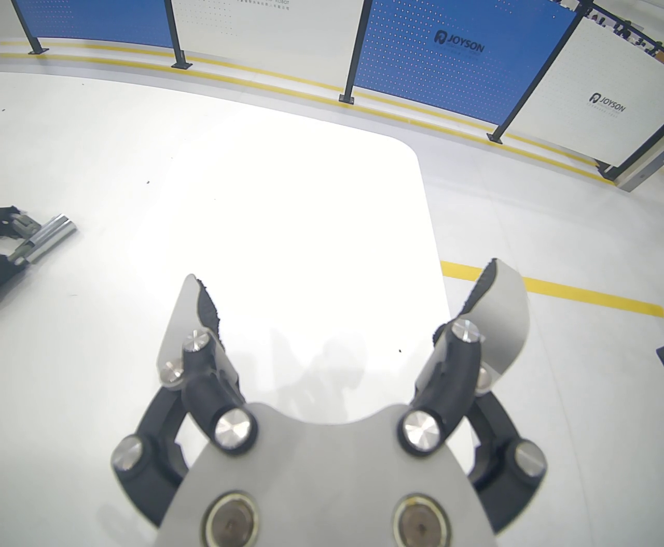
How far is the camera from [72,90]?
350 millimetres

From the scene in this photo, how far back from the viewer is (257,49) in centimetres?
205.2

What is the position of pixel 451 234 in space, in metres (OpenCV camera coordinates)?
(0.771, -0.192, 1.584)

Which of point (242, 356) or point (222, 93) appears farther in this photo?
point (222, 93)

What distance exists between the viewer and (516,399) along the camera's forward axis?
1.058 metres

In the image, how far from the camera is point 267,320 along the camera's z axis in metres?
0.219

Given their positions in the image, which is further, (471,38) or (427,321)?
(471,38)

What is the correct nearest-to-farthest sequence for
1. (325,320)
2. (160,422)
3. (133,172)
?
(160,422) < (325,320) < (133,172)

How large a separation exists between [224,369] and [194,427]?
127mm

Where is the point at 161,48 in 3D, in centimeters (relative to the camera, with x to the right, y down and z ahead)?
(-157.8, -200.8, 211.4)

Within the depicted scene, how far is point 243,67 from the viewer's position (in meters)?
2.222

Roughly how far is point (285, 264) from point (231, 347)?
9.3 cm

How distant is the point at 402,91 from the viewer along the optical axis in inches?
87.22

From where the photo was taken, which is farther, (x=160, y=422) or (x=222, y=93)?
(x=222, y=93)

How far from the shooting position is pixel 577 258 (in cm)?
166.5

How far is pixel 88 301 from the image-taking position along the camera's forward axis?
7.77 inches

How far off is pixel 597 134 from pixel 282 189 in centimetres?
344.9

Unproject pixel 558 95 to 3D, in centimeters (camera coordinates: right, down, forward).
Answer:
(200.4, -149.8, 199.7)

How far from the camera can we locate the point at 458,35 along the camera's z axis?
70.72 inches

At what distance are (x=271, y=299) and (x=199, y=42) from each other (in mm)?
2902

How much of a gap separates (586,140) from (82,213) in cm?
365.4

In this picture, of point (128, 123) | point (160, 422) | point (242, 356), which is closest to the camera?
point (160, 422)

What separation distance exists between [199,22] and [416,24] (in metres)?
1.762
